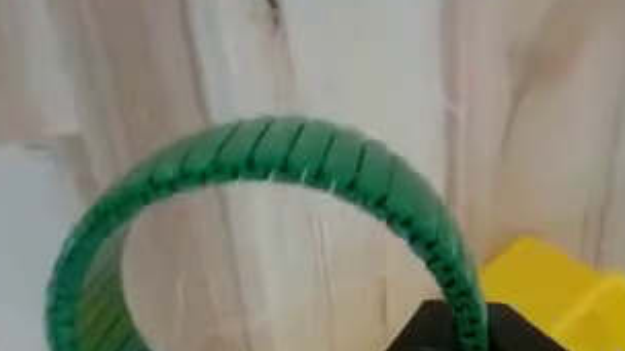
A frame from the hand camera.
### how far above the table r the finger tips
121 mm

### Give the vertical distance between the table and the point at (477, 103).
0 mm

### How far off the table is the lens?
198 mm

